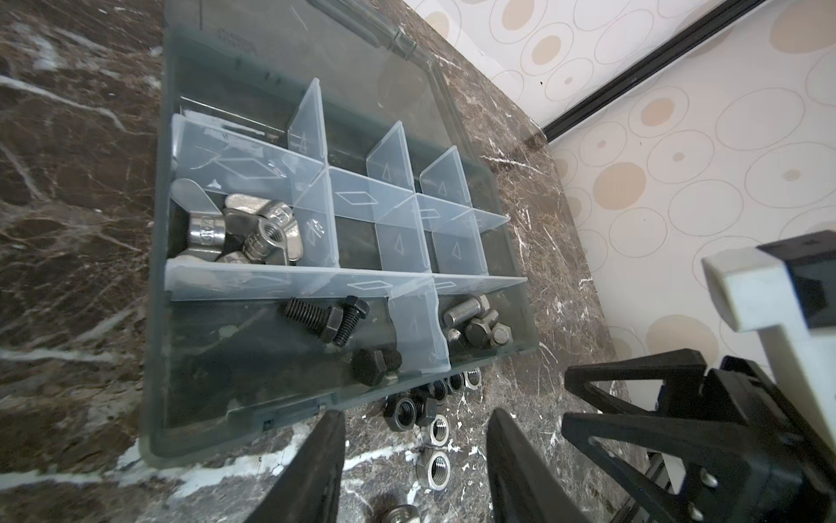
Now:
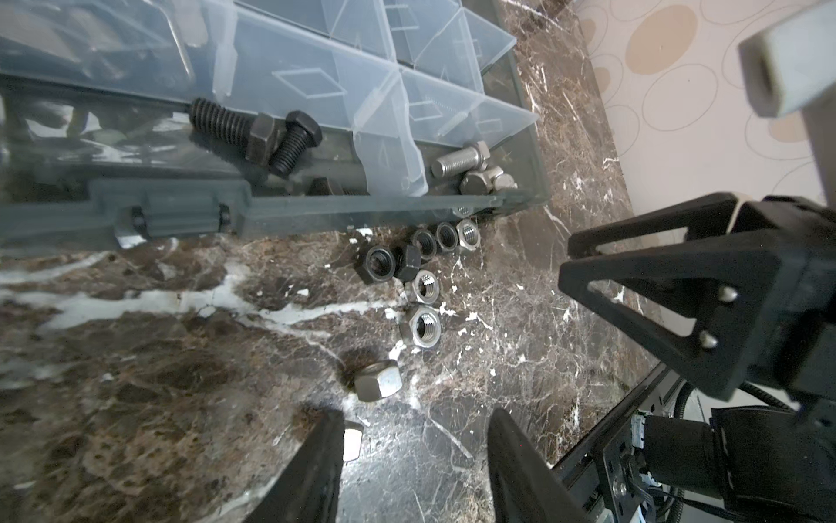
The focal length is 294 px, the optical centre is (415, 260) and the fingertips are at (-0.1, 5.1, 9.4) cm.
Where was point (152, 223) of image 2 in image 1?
[275, 428]
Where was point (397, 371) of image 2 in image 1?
[416, 518]
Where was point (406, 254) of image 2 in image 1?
[426, 405]
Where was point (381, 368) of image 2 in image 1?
[405, 518]
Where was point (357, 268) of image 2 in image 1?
[386, 417]
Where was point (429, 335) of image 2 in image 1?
[441, 476]
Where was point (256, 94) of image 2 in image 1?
[330, 291]
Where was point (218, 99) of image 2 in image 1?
[303, 296]
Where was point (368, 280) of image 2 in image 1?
[395, 428]
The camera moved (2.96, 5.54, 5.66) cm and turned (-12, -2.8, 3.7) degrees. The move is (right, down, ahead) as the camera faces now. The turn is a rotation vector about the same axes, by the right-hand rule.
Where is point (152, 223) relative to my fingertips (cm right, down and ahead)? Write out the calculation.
Match in image 1: (275, 428)
Lens distortion: small
Corrected for the turn = (275, 428) rotated by (12, 2.8, -3.7) degrees = (312, 359)
Parallax in x = 312 - 152 = 160 px
Pixels from centre = 312 - 415 = -103 px
Depth = (focal length · move right - pixels from centre · move ahead) / parallax = (294 · 2.96 - (-103) · 5.66) / 160 = (870.24 - (-582.98)) / 160 = 1453.22 / 160 = 9.1 cm
Right of the camera = (x - centre x) · depth / focal length = (152 - 415) · 9.1 / 294 = -8.1 cm
Down from the camera = (y - centre y) · depth / focal length = (223 - 260) · 9.1 / 294 = -1.1 cm
From the fingertips = (right, down, depth) - fingertips = (-8.1, -1.1, 9.1) - (-0.1, 5.1, 9.4) = (-8.0, -6.2, -0.3) cm
Would closing now pinch that exact spot? no
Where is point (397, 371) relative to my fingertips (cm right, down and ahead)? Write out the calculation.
Match in image 1: (416, 518)
Lens distortion: small, but non-square pixels can throw off triangulation
Depth by eye ≈ 15.2 cm
Right of the camera ≈ -0.9 cm
Down from the camera ≈ 5.3 cm
From the fingertips = (right, down, depth) - fingertips = (-0.9, 5.3, 15.2) - (-0.1, 5.1, 9.4) = (-0.8, 0.2, 5.8) cm
Would closing now pinch that exact spot? no
